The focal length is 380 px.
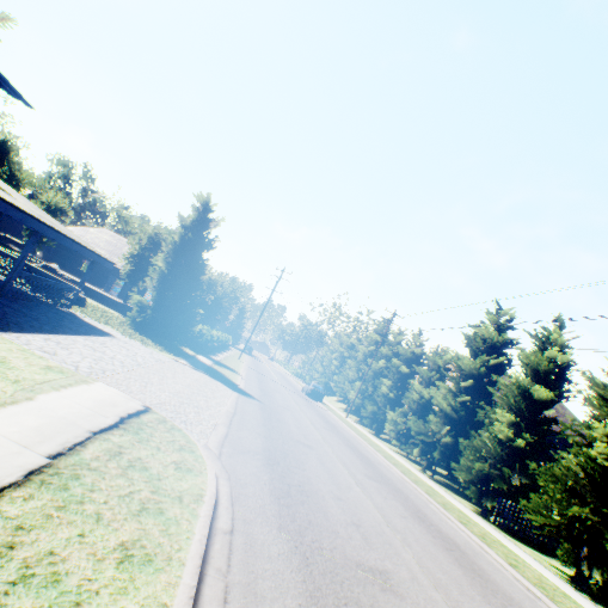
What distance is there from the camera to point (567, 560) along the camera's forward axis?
44.6 feet

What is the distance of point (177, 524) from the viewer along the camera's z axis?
14.7 feet

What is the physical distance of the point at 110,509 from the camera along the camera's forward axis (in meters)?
4.09

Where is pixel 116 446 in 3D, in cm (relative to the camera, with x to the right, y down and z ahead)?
(-293, 222, 569)

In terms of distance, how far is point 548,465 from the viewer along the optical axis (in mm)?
15960

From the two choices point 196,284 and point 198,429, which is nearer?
point 198,429

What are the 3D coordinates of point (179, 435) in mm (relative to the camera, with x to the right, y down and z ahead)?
(-2597, 2731, 7694)

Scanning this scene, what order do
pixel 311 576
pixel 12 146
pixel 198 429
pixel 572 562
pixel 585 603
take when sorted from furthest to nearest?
pixel 12 146, pixel 572 562, pixel 585 603, pixel 198 429, pixel 311 576

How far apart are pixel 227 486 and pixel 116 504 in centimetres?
272

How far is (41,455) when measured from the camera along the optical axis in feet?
14.4

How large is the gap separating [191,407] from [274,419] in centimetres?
596

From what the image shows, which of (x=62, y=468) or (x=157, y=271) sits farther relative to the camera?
(x=157, y=271)

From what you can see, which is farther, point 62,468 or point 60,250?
point 60,250

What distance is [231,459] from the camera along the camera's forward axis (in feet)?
26.8

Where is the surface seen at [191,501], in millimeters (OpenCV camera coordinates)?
(-1603, 2790, 5252)

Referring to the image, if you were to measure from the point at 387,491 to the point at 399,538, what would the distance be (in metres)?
4.76

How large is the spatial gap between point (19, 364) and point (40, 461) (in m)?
4.02

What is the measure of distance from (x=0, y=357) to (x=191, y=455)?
14.1ft

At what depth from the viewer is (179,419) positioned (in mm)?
8978

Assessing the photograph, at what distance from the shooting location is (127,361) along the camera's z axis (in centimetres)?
1267

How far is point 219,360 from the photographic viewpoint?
1191 inches

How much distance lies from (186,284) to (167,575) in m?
22.5

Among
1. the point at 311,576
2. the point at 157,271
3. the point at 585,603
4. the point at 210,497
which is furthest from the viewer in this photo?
the point at 157,271
